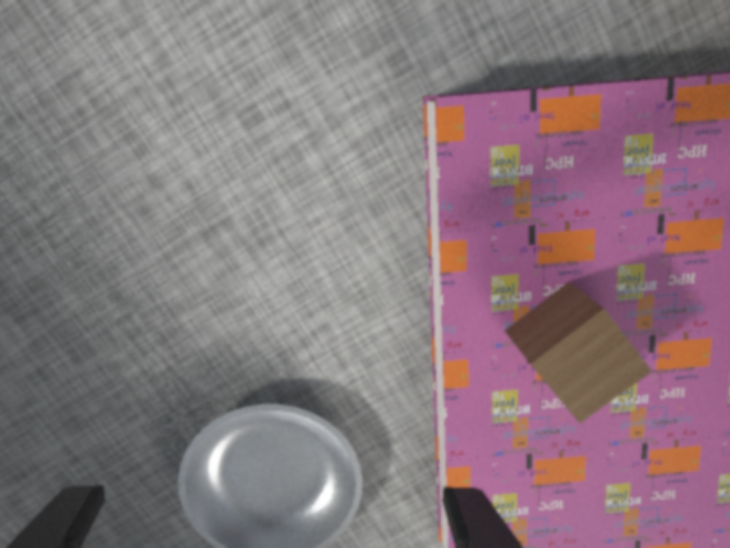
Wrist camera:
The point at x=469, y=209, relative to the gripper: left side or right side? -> right
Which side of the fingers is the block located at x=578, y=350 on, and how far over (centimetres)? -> 10.3 centimetres right
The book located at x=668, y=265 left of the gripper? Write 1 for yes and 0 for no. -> 0
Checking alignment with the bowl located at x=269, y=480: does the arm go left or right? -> left
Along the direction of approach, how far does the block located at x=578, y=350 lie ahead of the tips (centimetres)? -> about 7.8 centimetres
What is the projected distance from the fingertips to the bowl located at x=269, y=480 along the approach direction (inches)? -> about 5.1 inches
